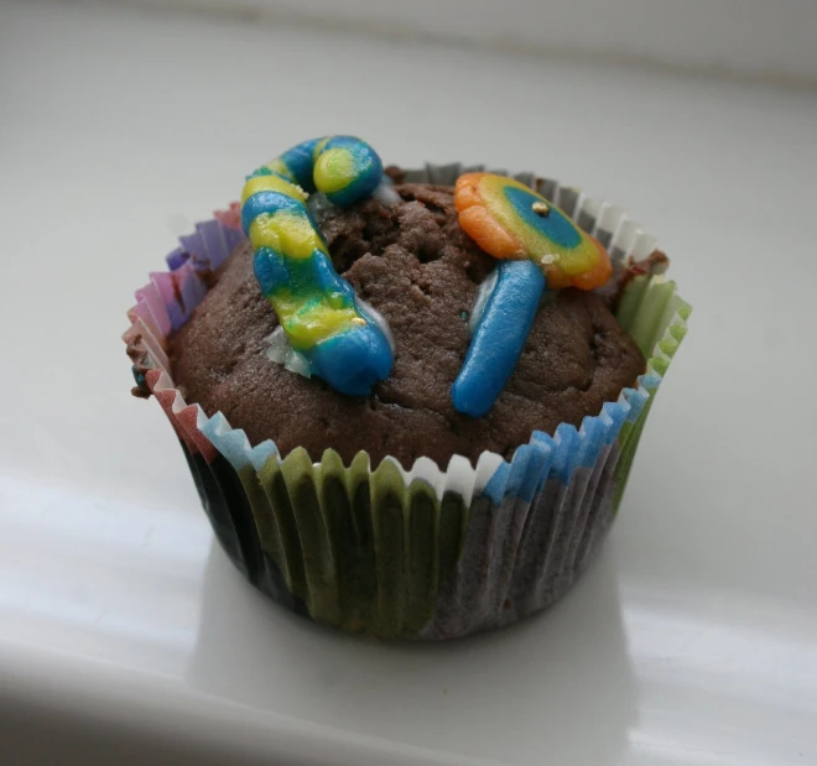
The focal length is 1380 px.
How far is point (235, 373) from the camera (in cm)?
17.7
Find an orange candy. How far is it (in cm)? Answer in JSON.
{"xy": [529, 230], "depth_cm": 17.8}
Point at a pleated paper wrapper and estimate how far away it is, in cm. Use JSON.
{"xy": [416, 511], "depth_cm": 16.5}
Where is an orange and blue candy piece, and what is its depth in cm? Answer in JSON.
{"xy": [519, 275], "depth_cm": 17.4}
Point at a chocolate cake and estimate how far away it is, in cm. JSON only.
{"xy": [426, 347], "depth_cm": 17.3}
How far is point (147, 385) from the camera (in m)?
0.179
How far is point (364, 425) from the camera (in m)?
0.168
